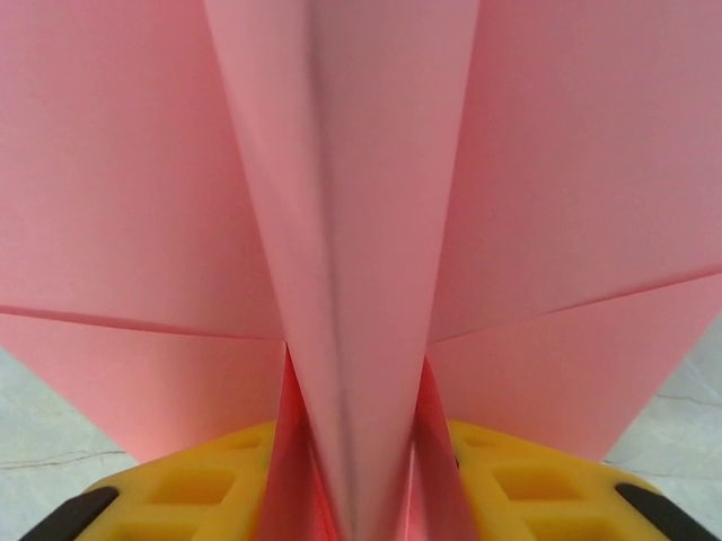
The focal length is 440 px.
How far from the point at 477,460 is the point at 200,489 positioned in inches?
1.75

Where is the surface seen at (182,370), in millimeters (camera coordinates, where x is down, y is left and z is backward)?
(20, 35, -90)

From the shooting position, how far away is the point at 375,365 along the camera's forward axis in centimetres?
8.3

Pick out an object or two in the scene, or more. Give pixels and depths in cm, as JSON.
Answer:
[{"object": "paper plane", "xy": [350, 225], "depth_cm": 7.8}]

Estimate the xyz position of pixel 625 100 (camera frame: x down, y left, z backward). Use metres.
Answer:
(-0.028, -0.045, -0.072)

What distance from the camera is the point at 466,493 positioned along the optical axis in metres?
0.062

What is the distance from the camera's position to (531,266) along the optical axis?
82 mm

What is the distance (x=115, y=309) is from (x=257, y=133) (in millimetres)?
45

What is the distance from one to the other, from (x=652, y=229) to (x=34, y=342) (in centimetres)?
12.1

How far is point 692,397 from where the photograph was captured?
8.5 cm

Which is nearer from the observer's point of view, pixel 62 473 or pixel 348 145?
pixel 348 145

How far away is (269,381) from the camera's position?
90 millimetres

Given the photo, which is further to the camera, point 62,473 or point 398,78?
point 62,473

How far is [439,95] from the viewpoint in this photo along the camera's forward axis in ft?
0.244

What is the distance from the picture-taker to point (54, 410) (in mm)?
93

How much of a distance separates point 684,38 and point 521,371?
0.062 meters

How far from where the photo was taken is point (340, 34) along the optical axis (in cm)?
6.8
